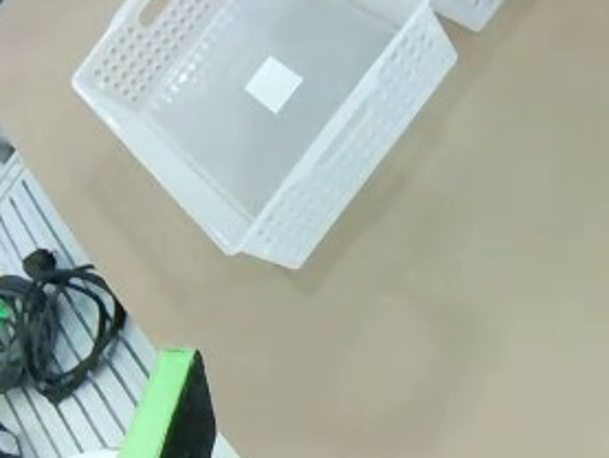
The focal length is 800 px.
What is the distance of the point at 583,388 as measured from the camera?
1.395 ft

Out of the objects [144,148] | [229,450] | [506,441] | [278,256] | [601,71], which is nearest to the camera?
[506,441]

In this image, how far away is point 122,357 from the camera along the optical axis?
835mm

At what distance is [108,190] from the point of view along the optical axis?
72.2cm

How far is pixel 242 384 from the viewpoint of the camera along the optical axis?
56.2 cm

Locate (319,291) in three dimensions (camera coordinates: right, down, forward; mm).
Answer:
(10, 43, 551)

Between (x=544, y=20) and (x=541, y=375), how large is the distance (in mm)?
243

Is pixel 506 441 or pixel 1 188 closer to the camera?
pixel 506 441

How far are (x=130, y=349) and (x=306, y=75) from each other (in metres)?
0.37

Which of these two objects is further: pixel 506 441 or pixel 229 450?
pixel 229 450

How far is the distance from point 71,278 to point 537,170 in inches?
23.38

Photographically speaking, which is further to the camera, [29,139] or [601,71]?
[29,139]

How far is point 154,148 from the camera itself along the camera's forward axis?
0.63m

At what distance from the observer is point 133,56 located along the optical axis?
2.303 ft

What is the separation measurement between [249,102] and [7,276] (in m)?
0.48

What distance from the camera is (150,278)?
2.140 feet

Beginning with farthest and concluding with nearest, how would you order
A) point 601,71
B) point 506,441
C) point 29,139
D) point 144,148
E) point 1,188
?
point 1,188
point 29,139
point 144,148
point 601,71
point 506,441

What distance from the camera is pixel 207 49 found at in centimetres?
71.1

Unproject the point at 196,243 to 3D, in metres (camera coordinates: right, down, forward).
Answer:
(-0.086, 0.012, 0.635)

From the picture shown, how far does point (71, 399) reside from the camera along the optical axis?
85.8 cm

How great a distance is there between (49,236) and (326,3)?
515 mm

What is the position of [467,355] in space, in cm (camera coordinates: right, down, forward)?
(9.6, 7.7, 47.3)

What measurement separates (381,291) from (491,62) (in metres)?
0.17
